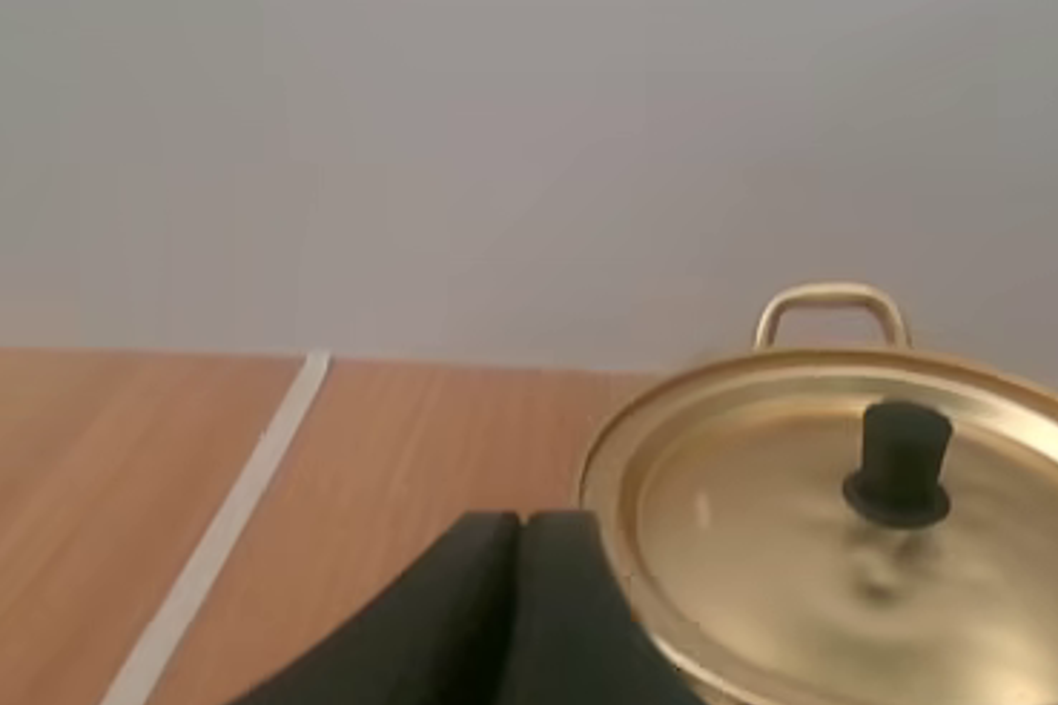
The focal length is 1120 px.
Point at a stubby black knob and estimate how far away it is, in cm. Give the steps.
Position in the image: (896, 488)
Opposite edges: (896, 525), (900, 402)
Size in pixels = √((900 - 896)² + (525 - 402)²) = 123 px
Physical size ≈ 3.1 cm
Depth = focal length × physical size / size in pixels = 1120 × 3.1 / 123 = 28.2 cm
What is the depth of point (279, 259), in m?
0.487
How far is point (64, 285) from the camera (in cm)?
49.3
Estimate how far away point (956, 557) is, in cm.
27.5
